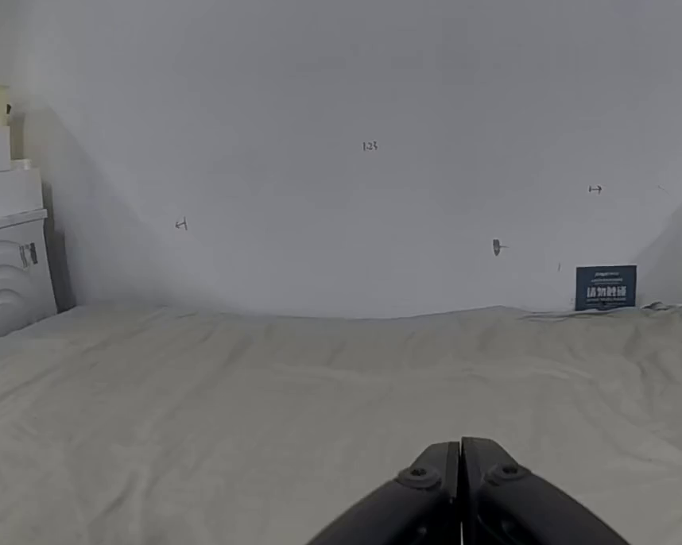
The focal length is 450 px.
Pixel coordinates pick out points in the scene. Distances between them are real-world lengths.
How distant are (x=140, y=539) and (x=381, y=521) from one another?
0.555 m

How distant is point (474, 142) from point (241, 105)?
0.689 metres

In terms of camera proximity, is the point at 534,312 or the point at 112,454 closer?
the point at 112,454

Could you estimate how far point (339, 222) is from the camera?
1263mm

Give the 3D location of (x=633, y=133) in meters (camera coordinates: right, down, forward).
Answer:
(0.755, -0.373, 0.971)

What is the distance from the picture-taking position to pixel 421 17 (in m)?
1.072

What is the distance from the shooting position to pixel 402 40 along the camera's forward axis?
1.101 m

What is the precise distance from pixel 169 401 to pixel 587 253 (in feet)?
3.472

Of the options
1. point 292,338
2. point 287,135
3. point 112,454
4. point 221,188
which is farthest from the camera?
point 221,188

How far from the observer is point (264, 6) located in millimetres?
1190

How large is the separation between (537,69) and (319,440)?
1.013 m

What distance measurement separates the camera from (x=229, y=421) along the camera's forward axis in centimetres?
73.2

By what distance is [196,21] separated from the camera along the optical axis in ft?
4.145

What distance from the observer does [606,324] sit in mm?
927

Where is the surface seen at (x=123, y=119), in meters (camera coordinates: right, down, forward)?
(-0.775, -0.496, 1.420)

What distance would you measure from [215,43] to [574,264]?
48.99 inches

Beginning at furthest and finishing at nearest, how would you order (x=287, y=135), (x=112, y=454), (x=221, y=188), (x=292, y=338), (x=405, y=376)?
(x=221, y=188), (x=287, y=135), (x=292, y=338), (x=405, y=376), (x=112, y=454)

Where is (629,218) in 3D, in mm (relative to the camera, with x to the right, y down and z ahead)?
(763, -142, 1024)

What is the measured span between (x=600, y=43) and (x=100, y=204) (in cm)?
169.3

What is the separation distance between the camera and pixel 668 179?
38.01 inches

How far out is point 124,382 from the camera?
887mm

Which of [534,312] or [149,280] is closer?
[534,312]
